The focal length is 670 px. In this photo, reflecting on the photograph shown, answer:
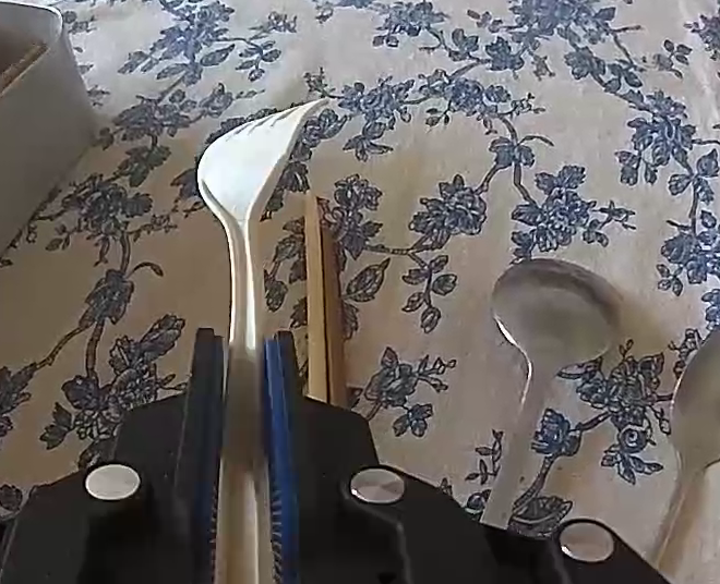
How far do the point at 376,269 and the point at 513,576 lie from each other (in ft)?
0.512

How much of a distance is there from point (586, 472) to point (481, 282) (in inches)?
2.89

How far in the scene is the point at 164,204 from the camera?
0.243 meters

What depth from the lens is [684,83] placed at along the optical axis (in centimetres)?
29.4

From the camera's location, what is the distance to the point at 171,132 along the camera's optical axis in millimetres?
267

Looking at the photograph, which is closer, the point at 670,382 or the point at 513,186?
the point at 670,382

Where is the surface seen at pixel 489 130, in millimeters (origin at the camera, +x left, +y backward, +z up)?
(-55, -270, 65)

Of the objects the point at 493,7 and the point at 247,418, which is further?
the point at 493,7

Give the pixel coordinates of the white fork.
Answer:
(242,239)

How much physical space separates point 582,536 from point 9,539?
0.224 feet

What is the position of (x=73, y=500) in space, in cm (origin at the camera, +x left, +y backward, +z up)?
(3.4, -7.5, -2.7)

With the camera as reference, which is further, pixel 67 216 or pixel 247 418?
pixel 67 216

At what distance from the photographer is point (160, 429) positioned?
94mm

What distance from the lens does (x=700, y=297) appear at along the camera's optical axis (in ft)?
0.725

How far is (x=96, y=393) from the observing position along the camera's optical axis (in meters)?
0.195

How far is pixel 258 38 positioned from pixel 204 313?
160 millimetres

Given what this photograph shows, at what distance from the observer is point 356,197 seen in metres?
0.246

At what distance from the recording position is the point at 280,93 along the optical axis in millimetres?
281
